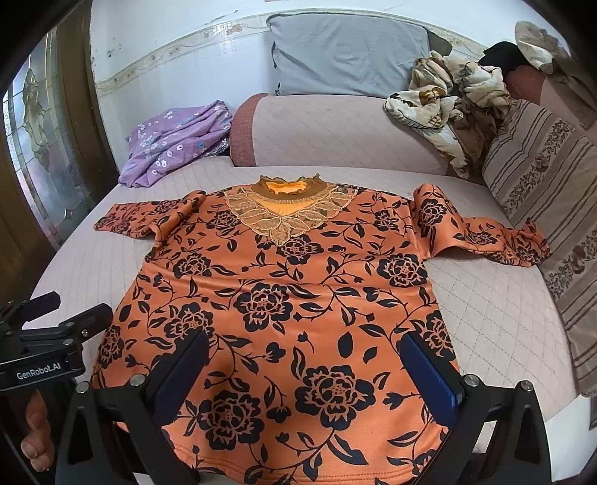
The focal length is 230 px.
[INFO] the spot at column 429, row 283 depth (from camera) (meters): 0.29
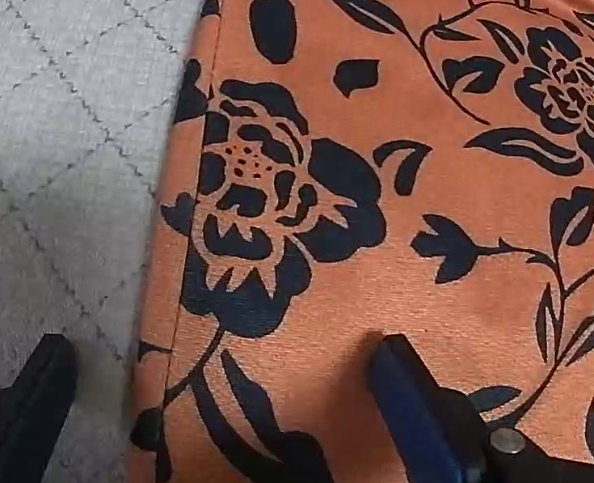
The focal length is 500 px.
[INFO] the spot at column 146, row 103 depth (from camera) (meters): 0.14
